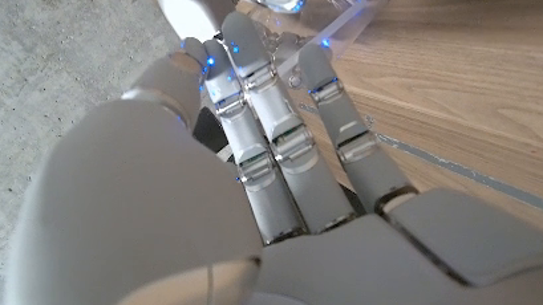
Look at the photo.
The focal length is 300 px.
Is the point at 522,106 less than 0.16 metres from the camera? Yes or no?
No.
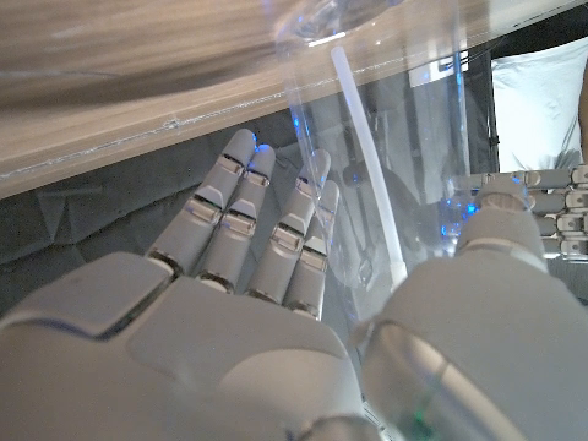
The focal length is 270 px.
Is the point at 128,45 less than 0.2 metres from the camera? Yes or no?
Yes.
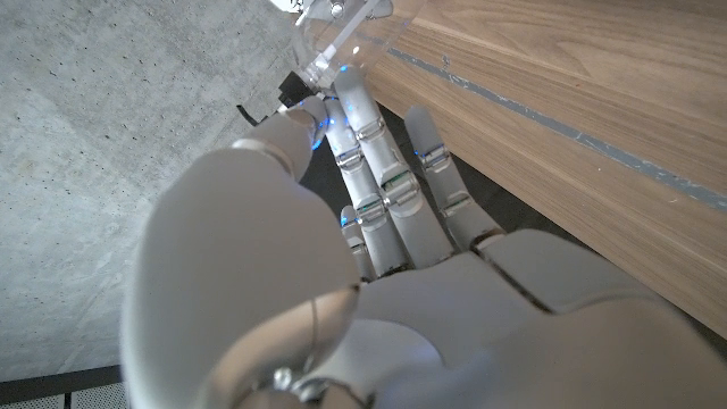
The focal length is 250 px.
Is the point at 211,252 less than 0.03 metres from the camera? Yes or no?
No.
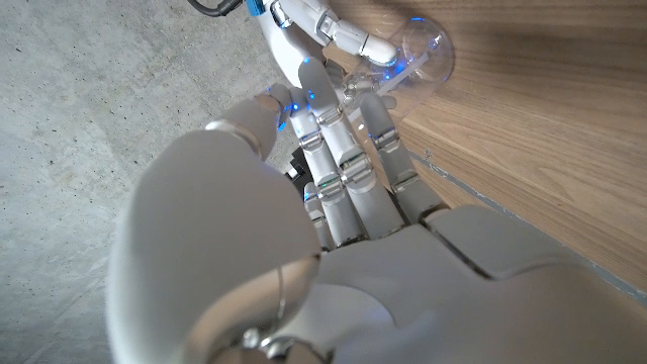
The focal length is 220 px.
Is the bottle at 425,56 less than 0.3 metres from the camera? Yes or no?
Yes.
